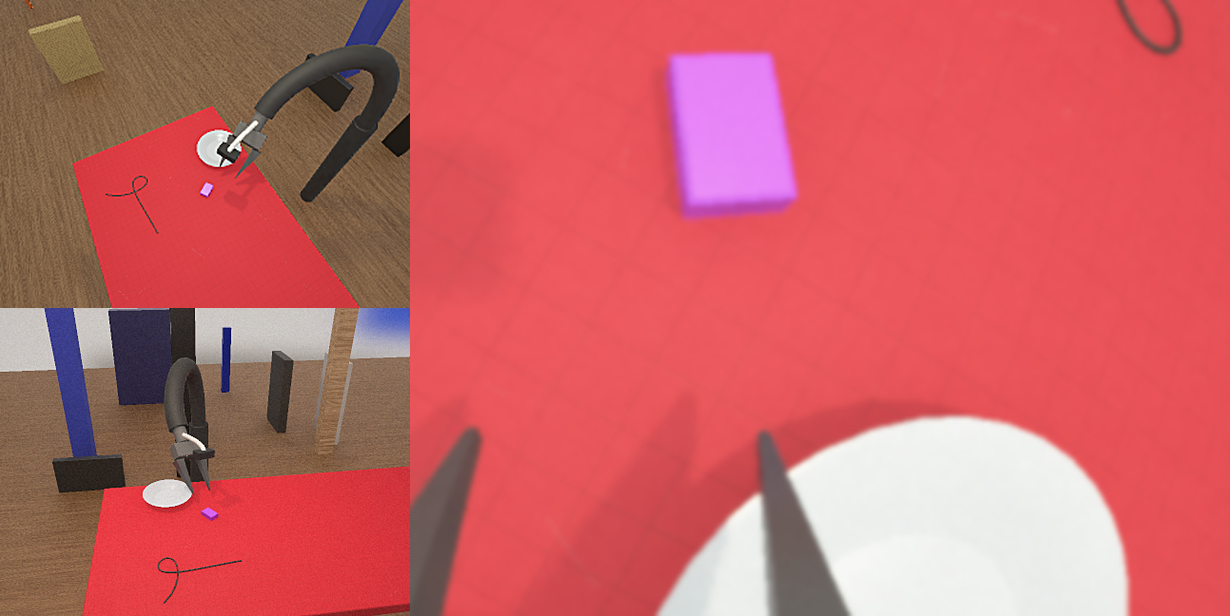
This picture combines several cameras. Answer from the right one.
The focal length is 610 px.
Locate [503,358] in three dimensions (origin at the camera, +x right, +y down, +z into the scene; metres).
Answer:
(-0.083, 0.014, 0.145)

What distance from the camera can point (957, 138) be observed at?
201 mm

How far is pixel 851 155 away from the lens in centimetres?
18.7

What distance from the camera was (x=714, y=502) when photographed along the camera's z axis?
0.16 m

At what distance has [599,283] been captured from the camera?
0.16 meters

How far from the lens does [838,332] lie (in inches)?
6.96

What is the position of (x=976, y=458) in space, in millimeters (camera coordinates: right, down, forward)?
(46, 42, 167)

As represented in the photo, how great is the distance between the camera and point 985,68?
0.21 m

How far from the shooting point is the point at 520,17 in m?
0.16

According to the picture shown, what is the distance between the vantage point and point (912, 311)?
18.6cm

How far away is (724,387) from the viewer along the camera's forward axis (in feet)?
0.54

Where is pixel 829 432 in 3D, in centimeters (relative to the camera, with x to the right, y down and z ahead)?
(0.3, 3.6, 17.2)
